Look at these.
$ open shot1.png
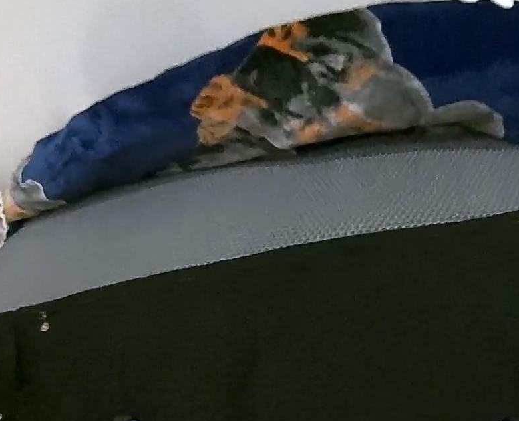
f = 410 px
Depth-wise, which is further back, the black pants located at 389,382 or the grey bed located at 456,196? It would be the grey bed.
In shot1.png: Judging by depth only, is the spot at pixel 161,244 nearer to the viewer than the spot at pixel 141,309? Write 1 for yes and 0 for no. 0
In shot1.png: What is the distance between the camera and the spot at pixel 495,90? The camera is 28.8 centimetres from the spot at pixel 495,90.
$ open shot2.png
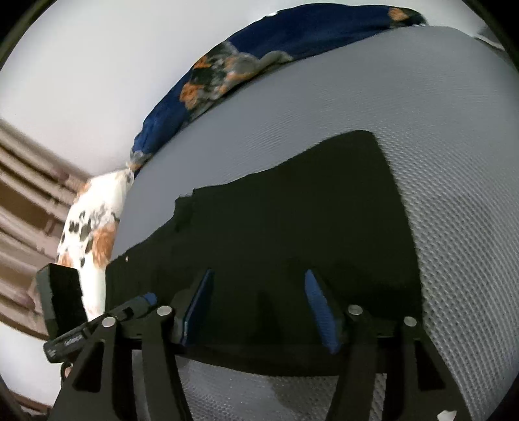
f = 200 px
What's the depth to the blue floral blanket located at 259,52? The blue floral blanket located at 259,52 sits about 30.4 centimetres away.
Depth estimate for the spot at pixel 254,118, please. Roughly 31.2 centimetres.
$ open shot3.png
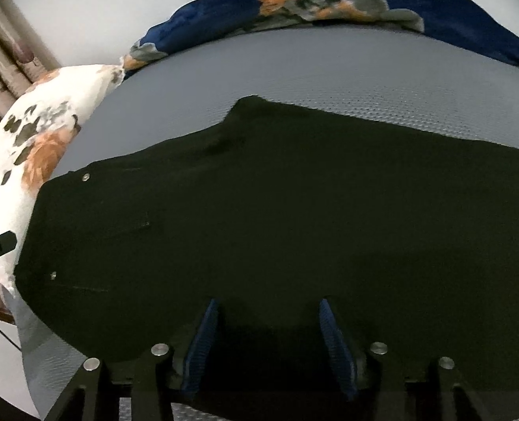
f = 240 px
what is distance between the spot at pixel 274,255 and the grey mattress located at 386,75 Looks like 23.9 centimetres.
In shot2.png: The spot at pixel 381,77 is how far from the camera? It's about 18.7 centimetres away.
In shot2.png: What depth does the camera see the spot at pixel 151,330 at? Estimated at 6.1 centimetres.
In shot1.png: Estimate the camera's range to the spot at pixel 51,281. The spot at pixel 51,281 sits about 41.6 centimetres away.
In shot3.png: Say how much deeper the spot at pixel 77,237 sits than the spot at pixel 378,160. Estimated 3.3 centimetres.
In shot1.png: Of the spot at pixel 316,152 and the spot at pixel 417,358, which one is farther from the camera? The spot at pixel 316,152 is more distant.
